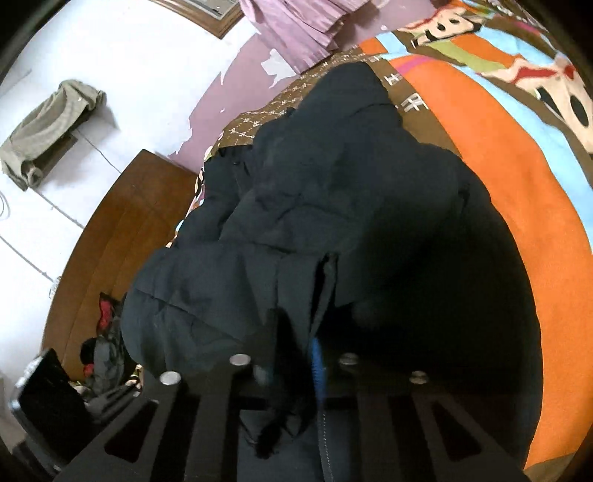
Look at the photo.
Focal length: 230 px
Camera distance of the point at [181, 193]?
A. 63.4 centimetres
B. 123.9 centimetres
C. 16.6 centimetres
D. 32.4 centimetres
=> B.
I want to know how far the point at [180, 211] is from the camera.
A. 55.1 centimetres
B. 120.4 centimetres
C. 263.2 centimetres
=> B.
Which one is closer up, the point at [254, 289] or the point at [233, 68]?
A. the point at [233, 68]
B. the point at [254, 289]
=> B.
